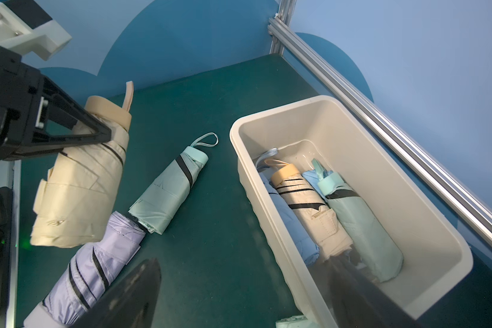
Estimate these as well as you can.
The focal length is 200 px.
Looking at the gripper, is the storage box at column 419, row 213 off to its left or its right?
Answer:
Right
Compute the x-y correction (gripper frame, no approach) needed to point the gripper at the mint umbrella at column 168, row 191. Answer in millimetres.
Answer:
134mm left, then 123mm down
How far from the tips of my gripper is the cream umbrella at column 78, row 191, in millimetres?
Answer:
Approximately 192mm
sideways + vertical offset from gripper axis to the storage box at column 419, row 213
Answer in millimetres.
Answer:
261mm right, then 110mm down
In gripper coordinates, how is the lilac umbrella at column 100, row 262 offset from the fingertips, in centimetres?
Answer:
20.8cm left, then 16.9cm down, then 13.6cm forward
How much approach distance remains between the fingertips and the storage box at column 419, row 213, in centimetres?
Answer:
Approximately 17.0cm
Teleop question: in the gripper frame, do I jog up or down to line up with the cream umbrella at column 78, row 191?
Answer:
Down
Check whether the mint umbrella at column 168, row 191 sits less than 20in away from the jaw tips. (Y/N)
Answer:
Y
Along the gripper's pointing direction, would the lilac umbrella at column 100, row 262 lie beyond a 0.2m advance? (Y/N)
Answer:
N
